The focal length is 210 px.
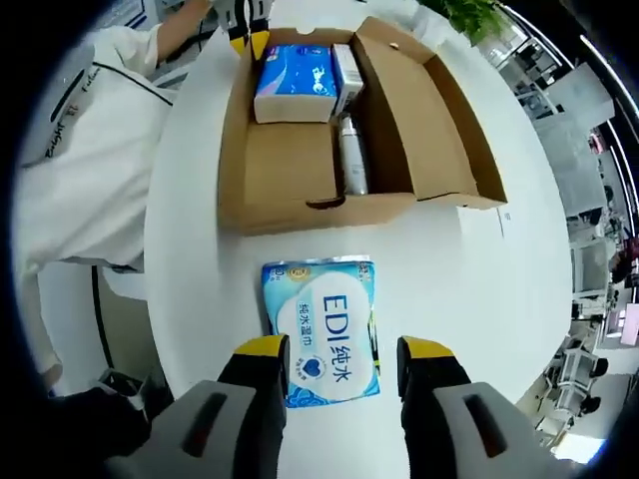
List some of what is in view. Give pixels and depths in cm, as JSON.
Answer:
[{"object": "wipes pack", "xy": [322, 328], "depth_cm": 15.7}, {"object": "shoe box", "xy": [300, 204], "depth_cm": 14.1}]

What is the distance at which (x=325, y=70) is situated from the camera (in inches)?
8.09

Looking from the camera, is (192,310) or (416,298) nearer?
(192,310)

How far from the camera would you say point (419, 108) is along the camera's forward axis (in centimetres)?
20.2

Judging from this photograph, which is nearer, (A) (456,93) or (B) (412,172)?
(B) (412,172)

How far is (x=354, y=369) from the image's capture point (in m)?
0.16

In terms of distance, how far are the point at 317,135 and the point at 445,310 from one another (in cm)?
29.4

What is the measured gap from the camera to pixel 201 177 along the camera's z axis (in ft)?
0.70

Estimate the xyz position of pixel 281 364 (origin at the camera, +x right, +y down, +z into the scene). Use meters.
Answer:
(-0.024, 0.053, 0.078)

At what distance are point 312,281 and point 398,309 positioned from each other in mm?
131

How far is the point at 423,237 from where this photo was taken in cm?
26.1

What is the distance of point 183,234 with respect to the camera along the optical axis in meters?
0.20

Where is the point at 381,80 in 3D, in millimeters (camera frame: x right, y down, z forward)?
(50, -183, 178)

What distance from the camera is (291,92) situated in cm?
19.0

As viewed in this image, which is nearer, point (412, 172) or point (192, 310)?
point (412, 172)

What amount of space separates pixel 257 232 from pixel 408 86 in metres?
0.26

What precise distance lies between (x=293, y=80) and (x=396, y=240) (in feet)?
0.78

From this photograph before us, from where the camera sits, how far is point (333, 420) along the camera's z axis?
0.646ft
